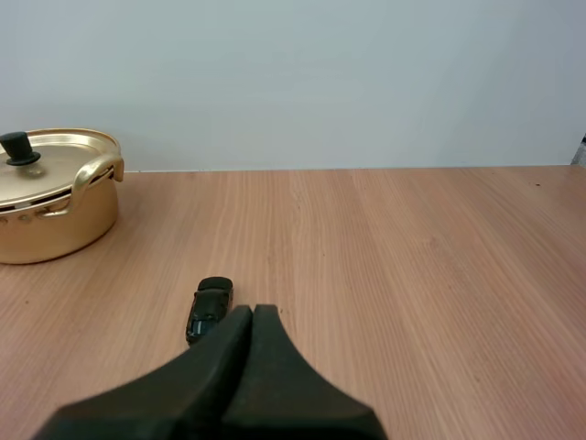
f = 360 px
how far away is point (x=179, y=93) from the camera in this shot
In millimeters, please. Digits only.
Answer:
426
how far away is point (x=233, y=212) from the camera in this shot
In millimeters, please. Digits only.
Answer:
396
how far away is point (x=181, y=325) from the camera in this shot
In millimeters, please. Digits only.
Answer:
270
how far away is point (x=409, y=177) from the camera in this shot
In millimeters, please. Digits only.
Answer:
464
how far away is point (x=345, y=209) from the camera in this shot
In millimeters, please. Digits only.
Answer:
402
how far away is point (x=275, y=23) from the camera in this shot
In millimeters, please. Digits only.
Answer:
385
